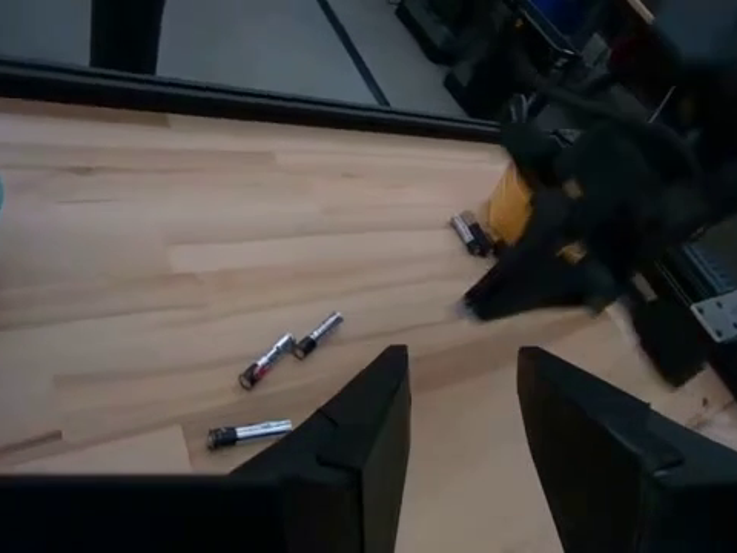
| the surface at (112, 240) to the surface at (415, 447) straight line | 0.229 m |
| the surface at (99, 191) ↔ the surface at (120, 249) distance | 0.049 m |
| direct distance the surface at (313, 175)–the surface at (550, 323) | 0.251 m |
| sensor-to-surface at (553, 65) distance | 2.133 m |
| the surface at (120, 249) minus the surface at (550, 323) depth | -0.125 m |
